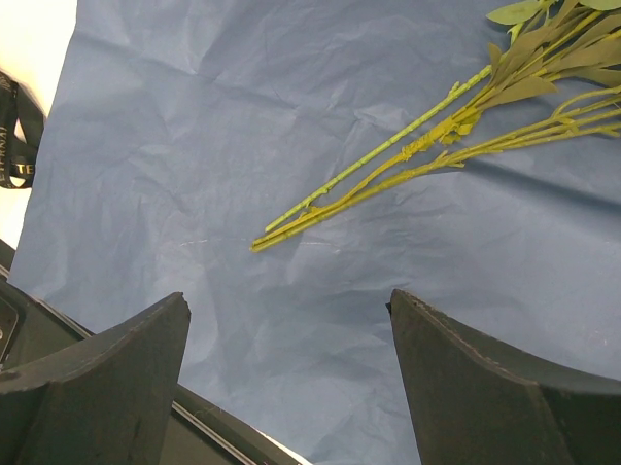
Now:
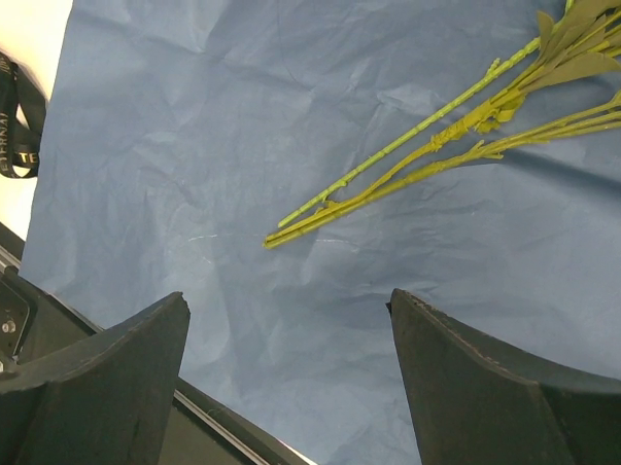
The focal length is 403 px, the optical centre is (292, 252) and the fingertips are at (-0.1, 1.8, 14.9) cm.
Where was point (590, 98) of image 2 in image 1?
[534, 115]
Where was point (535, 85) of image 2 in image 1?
[488, 104]
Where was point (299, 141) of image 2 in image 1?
[284, 153]
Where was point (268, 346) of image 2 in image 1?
[254, 344]
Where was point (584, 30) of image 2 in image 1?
[526, 59]
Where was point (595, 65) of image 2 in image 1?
[536, 87]
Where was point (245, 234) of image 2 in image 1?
[234, 238]
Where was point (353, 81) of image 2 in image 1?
[333, 100]
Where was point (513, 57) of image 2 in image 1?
[470, 80]
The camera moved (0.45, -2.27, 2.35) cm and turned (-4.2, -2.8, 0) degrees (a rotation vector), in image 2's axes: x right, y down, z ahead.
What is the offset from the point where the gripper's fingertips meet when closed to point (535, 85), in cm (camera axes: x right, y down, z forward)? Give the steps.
In image 1: (488, 104)
Lens distortion: small
With the camera's turn undone = (488, 104) rotated by (4.2, 2.8, 0) degrees = (520, 65)
Disparity in y = 65 - 85 = -20 px
Pixels from centre = 65 - 252 = -187 px
Depth = (focal length * move down - pixels from centre * move ahead) / disparity = (403 * (-2.27) - (-187) * 2.35) / (-20) = (-914.81 - (-439.45)) / (-20) = -475.36 / (-20) = 23.8 cm
Right of the camera ≈ 14.5 cm
Down from the camera ≈ -10.0 cm
From the fingertips = (right, down, depth) - fingertips = (14.5, -10.0, 23.8) - (-0.1, 1.8, 14.9) = (14.6, -11.8, 8.9) cm
Between the fingers? no
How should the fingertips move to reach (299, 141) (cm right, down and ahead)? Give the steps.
In image 1: (284, 153)
Lens distortion: small
With the camera's turn undone = (284, 153) rotated by (4.2, 2.8, 0) degrees = (304, 121)
Disparity in y = 121 - 141 = -20 px
Pixels from centre = 121 - 252 = -131 px
Depth = (focal length * move down - pixels from centre * move ahead) / disparity = (403 * (-2.27) - (-131) * 2.35) / (-20) = (-914.81 - (-307.85)) / (-20) = -606.96 / (-20) = 30.3 cm
Right of the camera = (x - centre x) * depth / focal length = (299 - 292) * 30.3 / 403 = 0.5 cm
Down from the camera = (y - centre y) * depth / focal length = (141 - 252) * 30.3 / 403 = -8.3 cm
From the fingertips = (right, down, depth) - fingertips = (0.5, -8.3, 30.3) - (-0.1, 1.8, 14.9) = (0.6, -10.1, 15.4) cm
Between the fingers? no
